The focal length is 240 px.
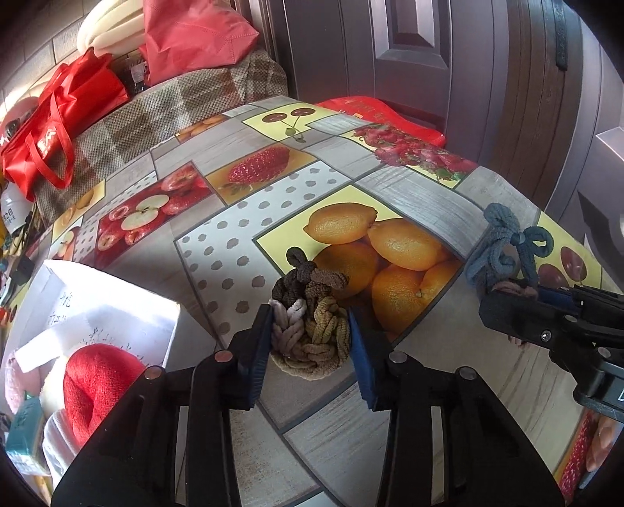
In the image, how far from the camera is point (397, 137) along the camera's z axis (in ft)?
0.827

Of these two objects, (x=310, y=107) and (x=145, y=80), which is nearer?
(x=310, y=107)

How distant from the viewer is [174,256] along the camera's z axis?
17.6 centimetres

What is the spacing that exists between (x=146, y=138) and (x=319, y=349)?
0.588 meters

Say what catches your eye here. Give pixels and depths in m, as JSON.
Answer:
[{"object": "fruit-patterned tablecloth", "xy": [242, 218], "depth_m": 0.193}]

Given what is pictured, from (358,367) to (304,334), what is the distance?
1.24 inches

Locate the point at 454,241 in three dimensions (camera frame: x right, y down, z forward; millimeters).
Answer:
(104, -10, 149)

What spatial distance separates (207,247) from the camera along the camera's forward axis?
177 mm

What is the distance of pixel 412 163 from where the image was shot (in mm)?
212

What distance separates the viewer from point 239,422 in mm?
97

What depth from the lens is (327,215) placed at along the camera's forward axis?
0.182 metres

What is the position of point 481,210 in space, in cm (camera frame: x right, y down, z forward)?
(14.5, -3.8, 16.1)

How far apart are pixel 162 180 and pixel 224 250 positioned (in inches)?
7.56

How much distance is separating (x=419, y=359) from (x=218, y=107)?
0.581m

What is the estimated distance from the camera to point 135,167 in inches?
12.57

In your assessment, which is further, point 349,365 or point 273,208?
point 273,208

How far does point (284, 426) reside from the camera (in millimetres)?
95
